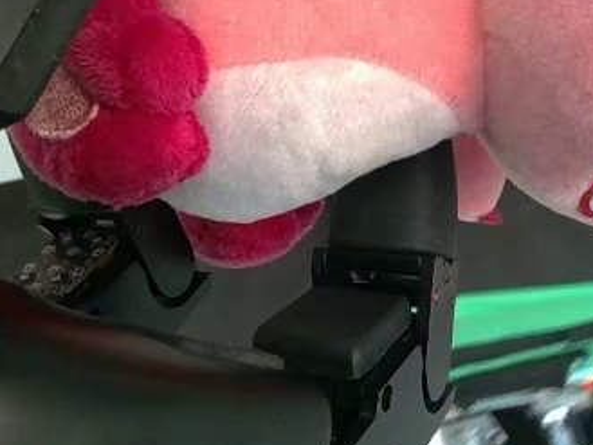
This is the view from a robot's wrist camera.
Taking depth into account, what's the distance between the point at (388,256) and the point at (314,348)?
Straight line: 2.7cm.
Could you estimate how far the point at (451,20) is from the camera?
9.7cm from the camera.
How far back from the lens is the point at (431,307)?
The camera is 12.5cm from the point at (431,307).
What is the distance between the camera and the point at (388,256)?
12.7cm, roughly.
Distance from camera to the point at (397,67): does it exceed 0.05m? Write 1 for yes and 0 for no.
1
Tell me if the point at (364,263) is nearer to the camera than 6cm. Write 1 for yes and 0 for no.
0
